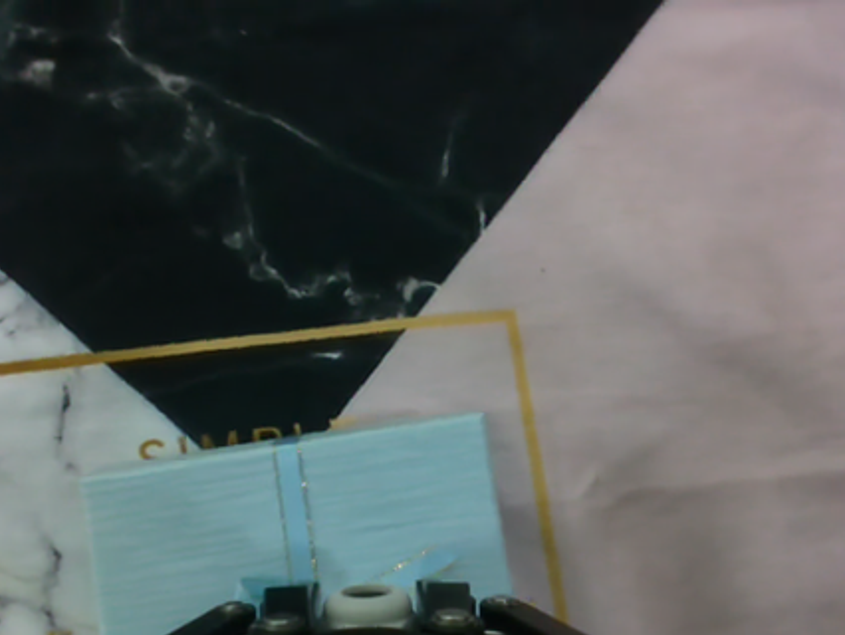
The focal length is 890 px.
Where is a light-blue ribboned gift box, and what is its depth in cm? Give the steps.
Location: (352, 507)
Endpoints: (94, 569), (494, 497)
Size in the image = √((494 - 94)² + (569 - 497)²) = 406 px
Real size ≈ 15.4 cm
Depth = focal length × real size / size in the image = 890 × 15.4 / 406 = 33.8 cm
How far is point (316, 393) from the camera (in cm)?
40.4
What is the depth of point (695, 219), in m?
0.414
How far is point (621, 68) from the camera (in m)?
0.414
